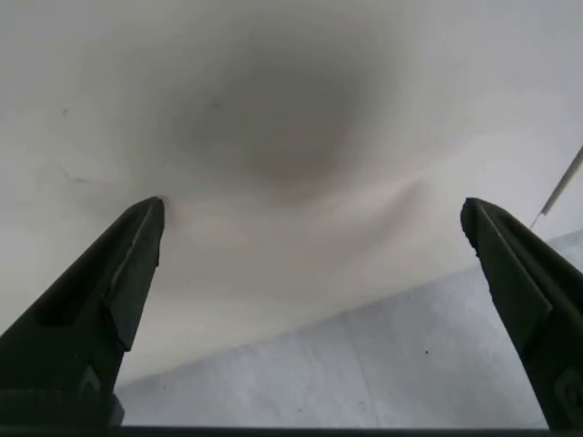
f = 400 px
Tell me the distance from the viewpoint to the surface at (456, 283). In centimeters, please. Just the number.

65.0

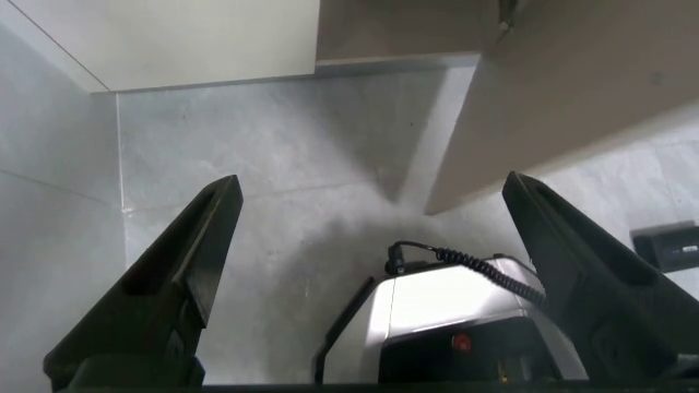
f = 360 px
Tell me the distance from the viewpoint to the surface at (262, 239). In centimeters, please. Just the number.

78.0

